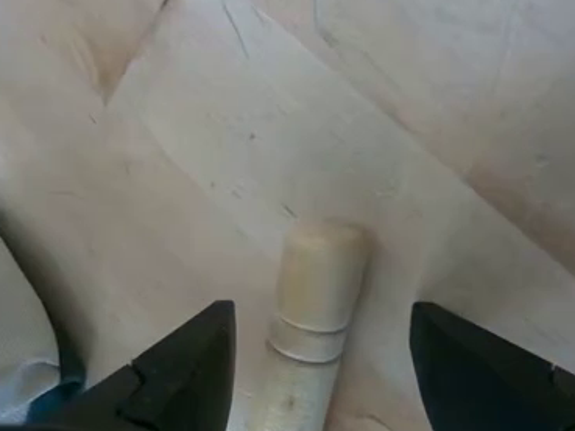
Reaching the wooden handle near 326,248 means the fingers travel 0.1 centimetres to the left, 1.8 centimetres up and 0.2 centimetres back.
